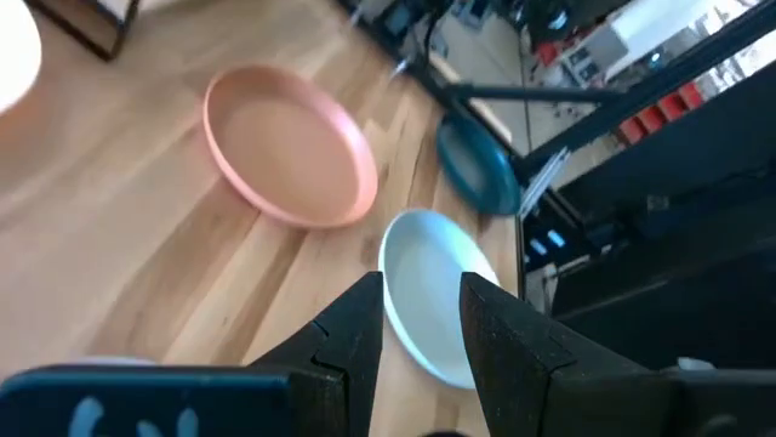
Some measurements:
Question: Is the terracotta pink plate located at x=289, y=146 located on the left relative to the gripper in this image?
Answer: Yes

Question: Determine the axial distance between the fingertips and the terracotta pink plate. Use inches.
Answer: 12.0 inches

